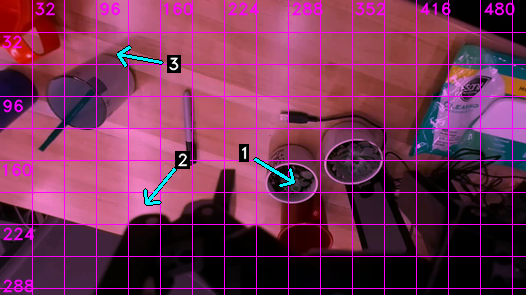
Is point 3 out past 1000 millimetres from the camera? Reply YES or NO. NO
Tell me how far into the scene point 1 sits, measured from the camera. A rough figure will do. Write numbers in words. four hundred sixty-three millimetres
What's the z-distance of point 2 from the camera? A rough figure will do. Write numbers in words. five hundred eighty-nine millimetres
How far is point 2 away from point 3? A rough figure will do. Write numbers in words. two hundred ninety-three millimetres
